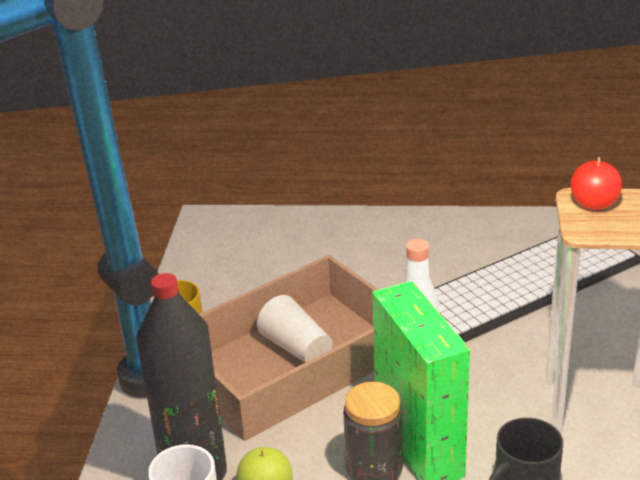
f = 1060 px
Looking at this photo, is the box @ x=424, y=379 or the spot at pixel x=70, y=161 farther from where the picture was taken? spot at pixel x=70, y=161
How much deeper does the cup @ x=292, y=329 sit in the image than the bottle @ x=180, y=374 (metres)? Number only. 0.29
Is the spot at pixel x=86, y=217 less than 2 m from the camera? No.
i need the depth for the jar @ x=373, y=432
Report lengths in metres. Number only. 1.31
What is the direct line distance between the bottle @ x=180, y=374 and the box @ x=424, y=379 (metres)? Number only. 0.29
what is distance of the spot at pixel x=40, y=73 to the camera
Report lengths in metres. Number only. 3.70
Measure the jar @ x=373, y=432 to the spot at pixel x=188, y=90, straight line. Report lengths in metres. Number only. 2.68
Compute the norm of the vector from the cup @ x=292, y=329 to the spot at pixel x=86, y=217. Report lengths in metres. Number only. 1.72
